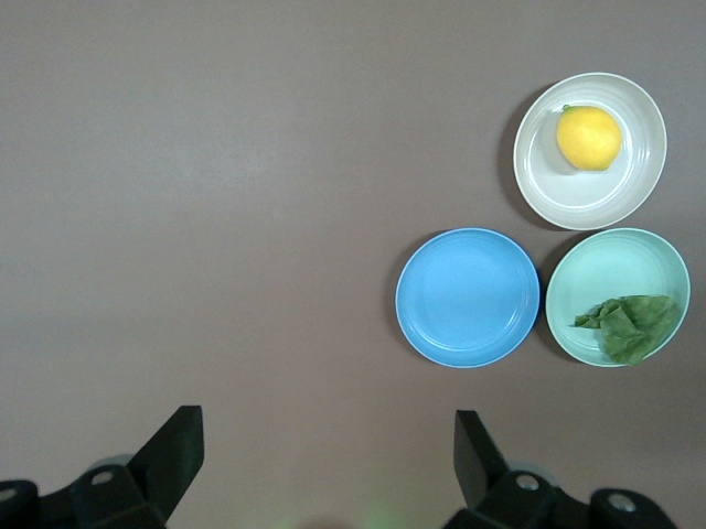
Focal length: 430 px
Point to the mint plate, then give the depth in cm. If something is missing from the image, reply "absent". (600, 265), 59.1 centimeters
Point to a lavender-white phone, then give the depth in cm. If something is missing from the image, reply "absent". absent
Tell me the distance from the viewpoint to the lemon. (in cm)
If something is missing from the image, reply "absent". around 50.2 centimeters
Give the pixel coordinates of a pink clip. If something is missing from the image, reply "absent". absent
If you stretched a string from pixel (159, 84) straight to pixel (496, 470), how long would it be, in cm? around 60.6 centimeters
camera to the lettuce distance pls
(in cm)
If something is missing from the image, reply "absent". around 58.7 centimeters
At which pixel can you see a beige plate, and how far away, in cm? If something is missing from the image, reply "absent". (574, 201), 57.1 centimeters
